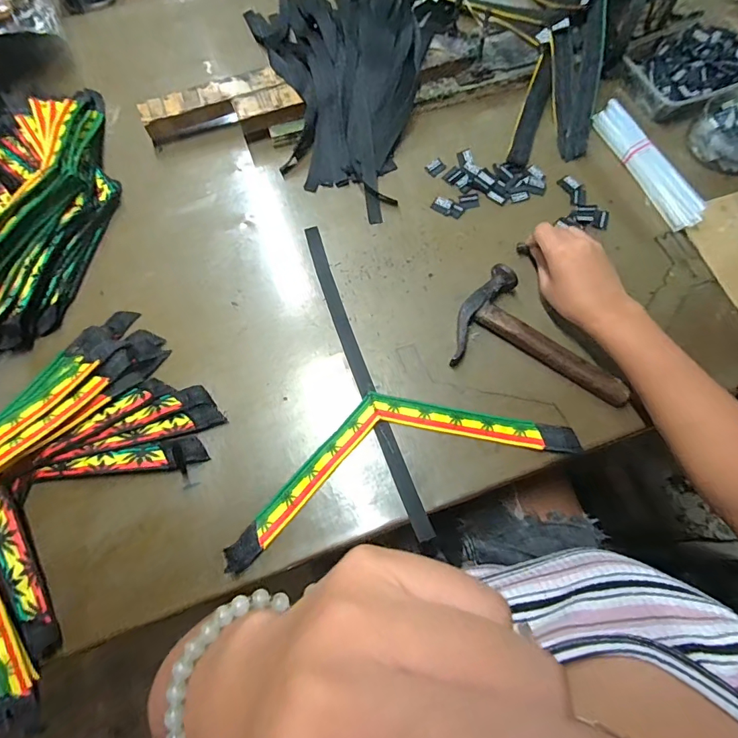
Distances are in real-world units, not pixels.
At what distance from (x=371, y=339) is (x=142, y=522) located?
294 millimetres

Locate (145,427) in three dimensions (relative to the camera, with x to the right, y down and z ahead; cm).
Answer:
(-23.0, 6.0, 43.9)

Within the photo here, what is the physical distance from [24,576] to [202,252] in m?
0.373

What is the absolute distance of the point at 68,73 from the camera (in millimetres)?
630

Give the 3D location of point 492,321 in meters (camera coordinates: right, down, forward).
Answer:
(0.130, -0.051, 0.458)

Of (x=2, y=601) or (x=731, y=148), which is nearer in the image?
(x=2, y=601)

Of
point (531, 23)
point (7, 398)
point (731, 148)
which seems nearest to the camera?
point (7, 398)

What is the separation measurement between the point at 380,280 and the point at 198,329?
21.4 cm

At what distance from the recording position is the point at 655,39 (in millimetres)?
589

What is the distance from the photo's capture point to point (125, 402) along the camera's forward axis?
442 mm

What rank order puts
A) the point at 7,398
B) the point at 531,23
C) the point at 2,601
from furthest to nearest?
1. the point at 531,23
2. the point at 7,398
3. the point at 2,601

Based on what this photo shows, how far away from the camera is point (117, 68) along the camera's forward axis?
644 millimetres

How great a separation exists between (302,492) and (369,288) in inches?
9.29

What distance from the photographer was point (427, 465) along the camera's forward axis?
16.97 inches

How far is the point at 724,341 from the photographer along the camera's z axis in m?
0.463

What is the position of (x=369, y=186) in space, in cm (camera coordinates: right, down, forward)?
(0.0, -22.9, 54.1)

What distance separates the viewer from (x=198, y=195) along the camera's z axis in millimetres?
544

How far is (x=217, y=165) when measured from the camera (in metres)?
0.564

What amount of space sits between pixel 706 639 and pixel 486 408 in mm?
249

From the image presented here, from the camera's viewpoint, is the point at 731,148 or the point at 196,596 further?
the point at 731,148

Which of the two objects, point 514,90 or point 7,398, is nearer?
point 7,398

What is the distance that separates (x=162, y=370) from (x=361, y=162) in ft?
1.127

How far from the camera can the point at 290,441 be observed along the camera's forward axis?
442mm
